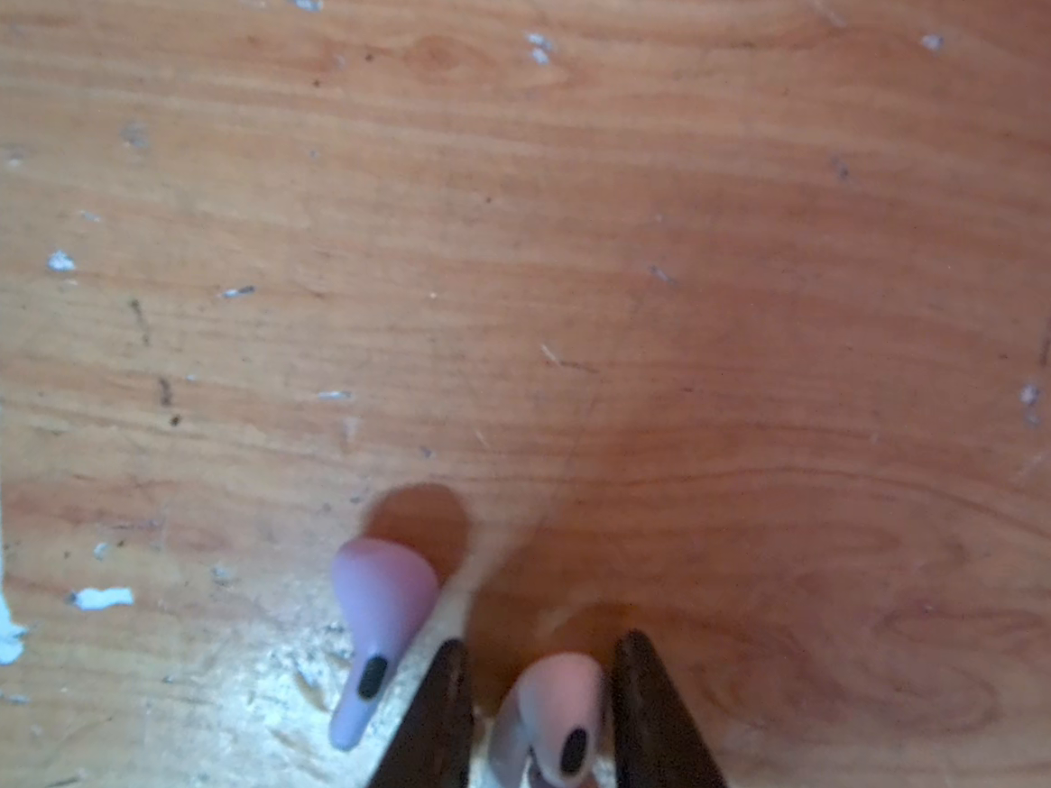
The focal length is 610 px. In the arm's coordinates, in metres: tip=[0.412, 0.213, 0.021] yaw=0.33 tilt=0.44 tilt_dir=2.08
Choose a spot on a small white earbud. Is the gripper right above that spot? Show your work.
Small white earbud: at (549, 712)
Where the gripper would land: (537, 667)
Gap right in the image: about 0.003 m
Gap up in the image: about -0.004 m
Image right, in the arm's axes = (cos(yaw), sin(yaw)) = (cos(0.33), sin(0.33)) = (0.946, 0.324)
Image up, in the arm's axes = (-sin(yaw), cos(yaw)) = (-0.324, 0.946)
Move = gap right * image right + gap up * image up = 0.003 * (0.946, 0.324) + (-0.004) * (-0.324, 0.946) = (0.004, -0.003) m
Target = tip + move = (0.412, 0.213) + (0.004, -0.003) = (0.416, 0.210) m
Distance to move = sqrt(0.004^2 + (-0.003)^2) = 0.005 m
Lined up (within 0.02 m)? 0.005 < 0.02, so yes
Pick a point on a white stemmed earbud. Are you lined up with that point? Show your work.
White stemmed earbud: at (381, 577)
Where the gripper would land: (537, 667)
Gap right in the image: about -0.022 m
Gap up in the image: about 0.016 m
Image right, in the arm's axes = (cos(yaw), sin(yaw)) = (cos(0.33), sin(0.33)) = (0.946, 0.324)
Image up, in the arm's axes = (-sin(yaw), cos(yaw)) = (-0.324, 0.946)
Move = gap right * image right + gap up * image up = -0.022 * (0.946, 0.324) + 0.016 * (-0.324, 0.946) = (-0.026, 0.008) m
Target = tip + move = (0.412, 0.213) + (-0.026, 0.008) = (0.386, 0.221) m
Distance to move = sqrt((-0.026)^2 + 0.008^2) = 0.027 m
Lined up (within 0.02 m)? 0.027 >= 0.02, so no
